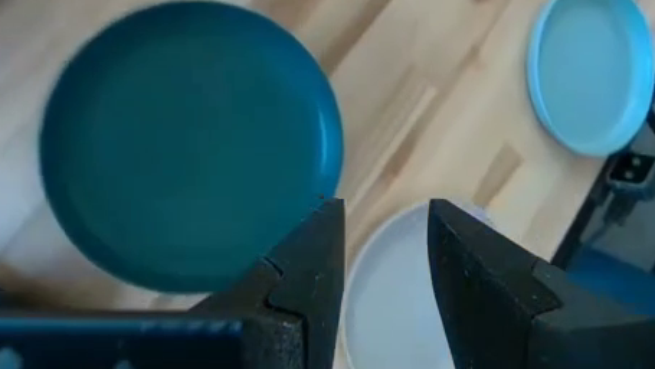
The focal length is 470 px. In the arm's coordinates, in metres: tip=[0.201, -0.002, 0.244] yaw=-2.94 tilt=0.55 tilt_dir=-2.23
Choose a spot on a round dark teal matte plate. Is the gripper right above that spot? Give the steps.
Round dark teal matte plate: at (192, 136)
Going straight down, the gripper lands at: (217, 166)
Gap right in the image ~ -0.017 m
Gap up in the image ~ 0.022 m
Image right, in the arm's axes = (cos(yaw), sin(yaw)) = (cos(-2.94), sin(-2.94)) = (-0.980, -0.200)
Image up, in the arm's axes = (-sin(yaw), cos(yaw)) = (0.200, -0.980)
Move = gap right * image right + gap up * image up = -0.017 * (-0.980, -0.200) + 0.022 * (0.200, -0.980) = (0.021, -0.018) m
Goal = tip + move = (0.201, -0.002) + (0.021, -0.018) = (0.222, -0.020) m
Distance to move = sqrt(0.021**2 + (-0.018)**2) = 0.028 m
Lined up (within 0.02 m)? 0.028 >= 0.02, so no
